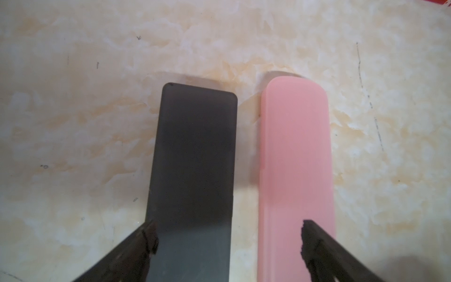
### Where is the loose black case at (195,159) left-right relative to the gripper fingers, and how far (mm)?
27 millimetres left

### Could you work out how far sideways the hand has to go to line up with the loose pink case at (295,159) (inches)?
2.7 inches right

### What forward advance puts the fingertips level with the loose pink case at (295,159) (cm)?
7.2 centimetres

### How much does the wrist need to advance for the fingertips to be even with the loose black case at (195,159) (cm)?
4.9 centimetres

